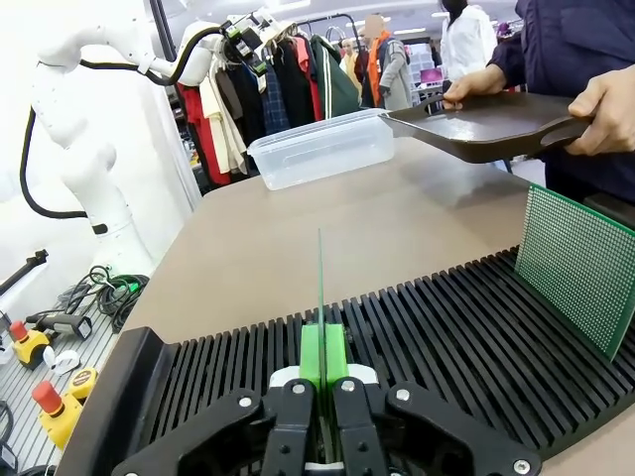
Tell me the distance between the camera and pixel (116, 173). Give it in mm.
Answer: 1731 mm
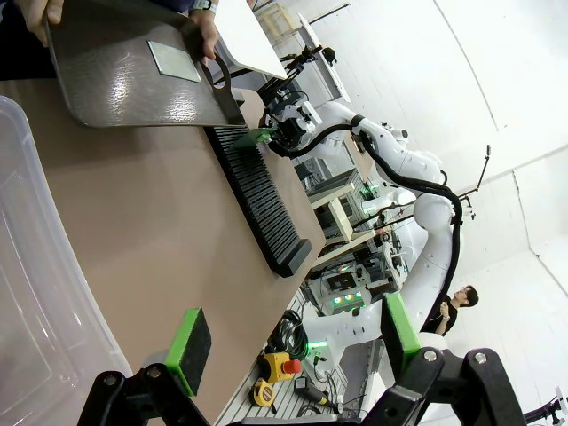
Tell me the distance between the camera and pixel (292, 252). Give it in mm.
Answer: 824 mm
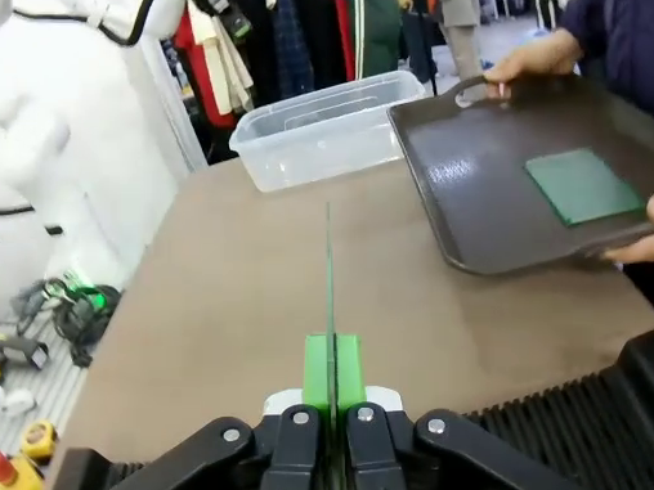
Tell me the distance between the camera and pixel (1, 197). Give it in mm.
Answer: 1864 mm
